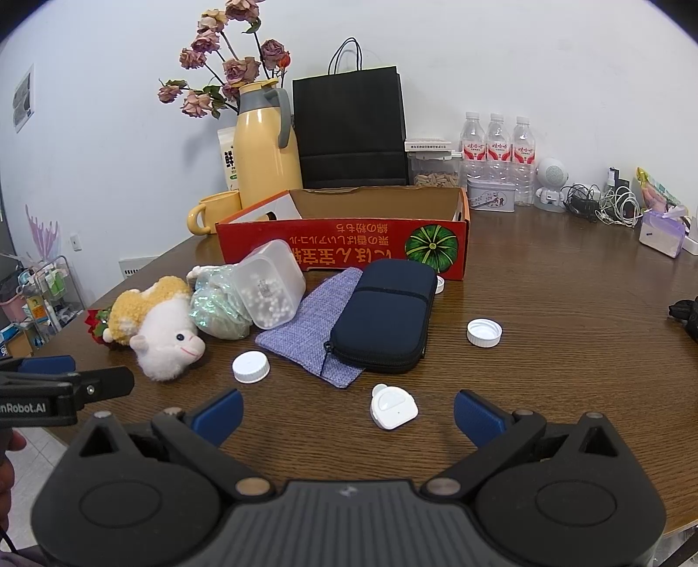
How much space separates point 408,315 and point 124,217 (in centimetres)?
131.8

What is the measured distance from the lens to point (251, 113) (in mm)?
543

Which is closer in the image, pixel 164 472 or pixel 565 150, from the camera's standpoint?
pixel 164 472

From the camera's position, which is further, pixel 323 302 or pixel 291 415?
pixel 323 302

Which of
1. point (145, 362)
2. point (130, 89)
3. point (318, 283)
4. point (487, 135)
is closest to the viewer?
point (145, 362)

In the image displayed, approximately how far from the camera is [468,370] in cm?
23.1

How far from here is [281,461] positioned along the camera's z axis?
17.8cm

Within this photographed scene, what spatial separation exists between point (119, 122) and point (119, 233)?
19.01 inches

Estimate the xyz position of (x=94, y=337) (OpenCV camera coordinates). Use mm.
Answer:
(-282, 26, 277)

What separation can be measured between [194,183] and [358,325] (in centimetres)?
94.8

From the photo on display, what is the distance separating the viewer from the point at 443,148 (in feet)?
1.895

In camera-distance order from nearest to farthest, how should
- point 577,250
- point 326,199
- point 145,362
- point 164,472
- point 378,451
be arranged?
point 164,472 → point 378,451 → point 145,362 → point 577,250 → point 326,199

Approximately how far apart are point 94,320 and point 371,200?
1.559 ft

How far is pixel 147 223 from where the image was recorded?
3.413 ft

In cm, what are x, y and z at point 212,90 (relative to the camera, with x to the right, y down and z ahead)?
(-34.1, -55.8, 61.4)

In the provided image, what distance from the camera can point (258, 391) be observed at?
0.762ft

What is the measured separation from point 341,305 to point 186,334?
14.1cm

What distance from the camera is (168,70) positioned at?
2.329 feet

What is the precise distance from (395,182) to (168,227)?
842mm

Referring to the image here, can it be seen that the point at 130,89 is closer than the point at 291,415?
No

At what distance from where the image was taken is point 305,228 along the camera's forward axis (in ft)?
1.226

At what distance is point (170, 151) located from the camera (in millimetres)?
868

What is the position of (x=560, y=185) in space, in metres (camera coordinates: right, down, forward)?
(0.509, -0.312, 0.615)
